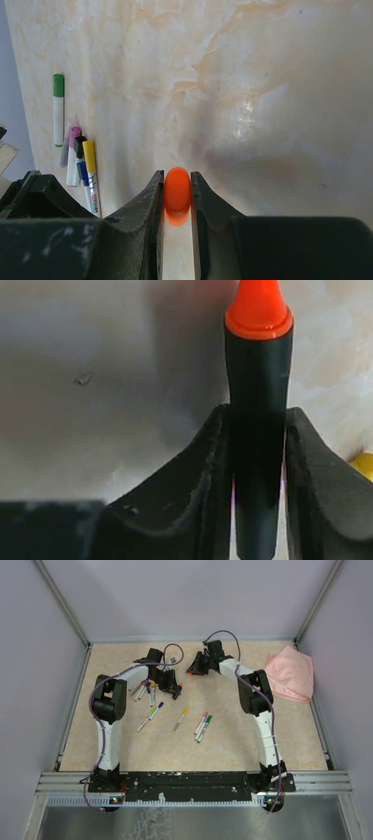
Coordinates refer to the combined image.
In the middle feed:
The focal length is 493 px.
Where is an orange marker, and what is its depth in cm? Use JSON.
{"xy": [260, 388], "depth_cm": 11.7}
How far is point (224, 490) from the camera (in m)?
0.10
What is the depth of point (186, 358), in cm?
13.4
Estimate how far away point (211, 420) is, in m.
0.13
